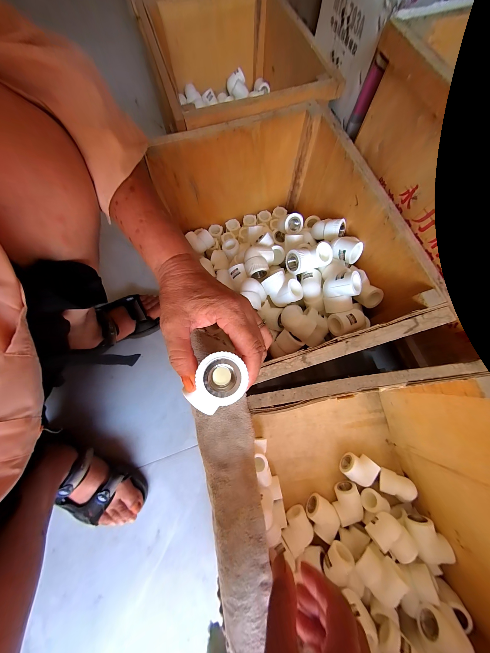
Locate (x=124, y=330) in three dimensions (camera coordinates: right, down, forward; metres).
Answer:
(-0.267, 0.008, 0.460)

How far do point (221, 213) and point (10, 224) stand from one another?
1.470 feet

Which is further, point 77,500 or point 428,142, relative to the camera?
point 77,500

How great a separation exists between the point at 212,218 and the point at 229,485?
1.769 feet

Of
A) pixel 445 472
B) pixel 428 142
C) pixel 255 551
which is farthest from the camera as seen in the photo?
pixel 445 472

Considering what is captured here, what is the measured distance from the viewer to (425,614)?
0.995 ft

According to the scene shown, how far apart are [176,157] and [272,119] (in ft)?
0.595

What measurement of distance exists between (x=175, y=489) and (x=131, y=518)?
8.2 cm

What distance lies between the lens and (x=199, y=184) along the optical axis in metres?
0.436

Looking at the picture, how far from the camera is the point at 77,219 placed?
0.563 feet

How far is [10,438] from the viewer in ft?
0.462

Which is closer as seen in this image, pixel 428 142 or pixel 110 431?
pixel 428 142

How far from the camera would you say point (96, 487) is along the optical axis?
375 millimetres

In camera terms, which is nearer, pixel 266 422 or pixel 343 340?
pixel 343 340

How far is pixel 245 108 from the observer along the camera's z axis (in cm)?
36.0

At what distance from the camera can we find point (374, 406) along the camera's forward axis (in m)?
0.461

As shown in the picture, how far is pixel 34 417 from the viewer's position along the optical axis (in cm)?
15.9

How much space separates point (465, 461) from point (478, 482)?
0.085 ft

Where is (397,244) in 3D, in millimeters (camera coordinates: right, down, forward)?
(221, -119, 301)

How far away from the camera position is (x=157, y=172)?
14.22 inches

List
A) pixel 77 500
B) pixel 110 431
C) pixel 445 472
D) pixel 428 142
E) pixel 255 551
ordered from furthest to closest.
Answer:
1. pixel 110 431
2. pixel 77 500
3. pixel 445 472
4. pixel 428 142
5. pixel 255 551

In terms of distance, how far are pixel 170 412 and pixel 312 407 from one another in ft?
1.048

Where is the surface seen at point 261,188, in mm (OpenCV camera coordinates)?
(39, -326, 490)
